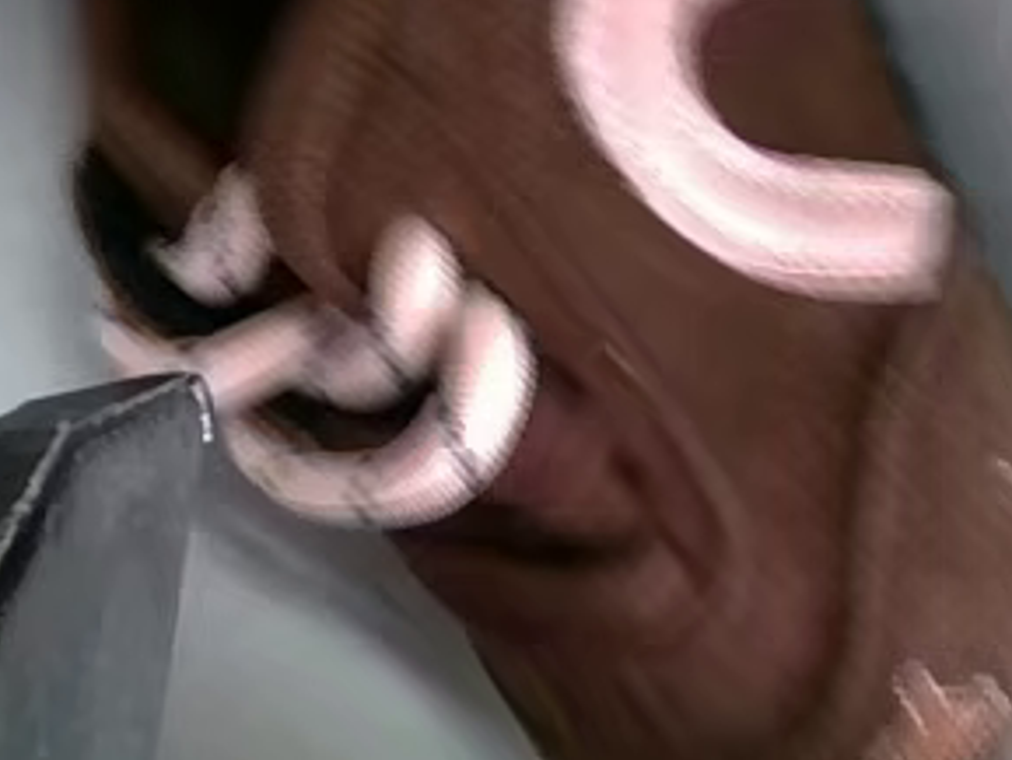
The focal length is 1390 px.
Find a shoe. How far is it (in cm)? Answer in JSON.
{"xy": [537, 222], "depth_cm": 11.7}
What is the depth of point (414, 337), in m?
0.12
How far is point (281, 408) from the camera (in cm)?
13.1
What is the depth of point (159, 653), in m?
0.09
